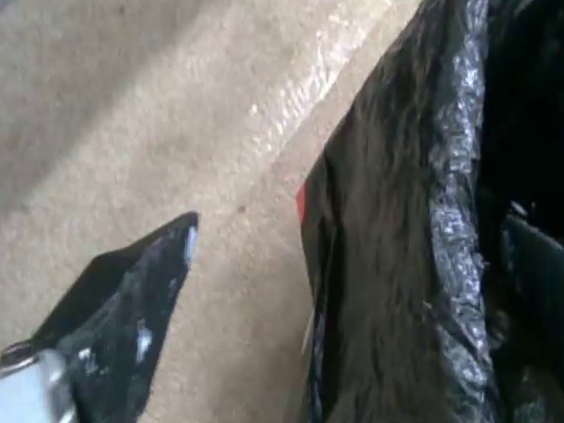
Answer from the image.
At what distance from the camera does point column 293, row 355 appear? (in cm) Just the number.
32.1
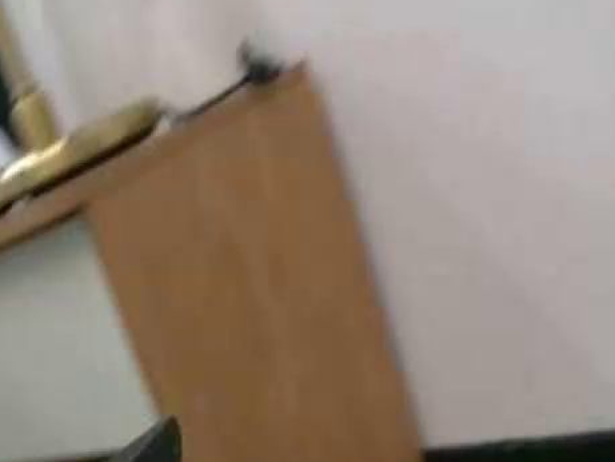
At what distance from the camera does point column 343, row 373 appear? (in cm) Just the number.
67.3
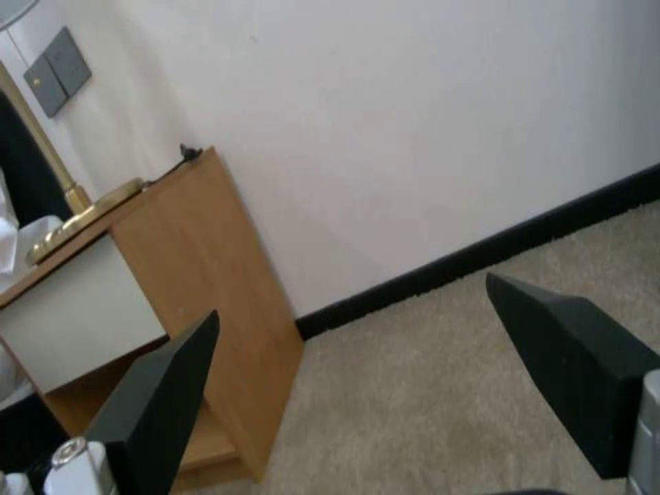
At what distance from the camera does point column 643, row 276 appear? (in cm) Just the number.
50.8
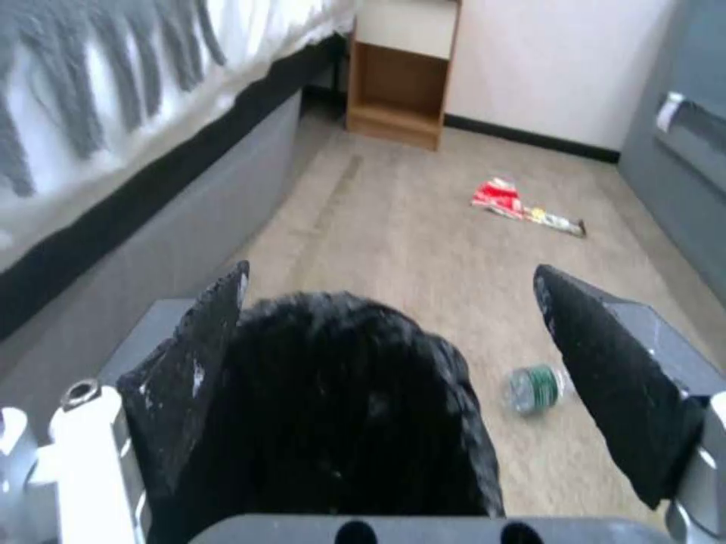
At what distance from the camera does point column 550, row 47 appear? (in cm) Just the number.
155.1
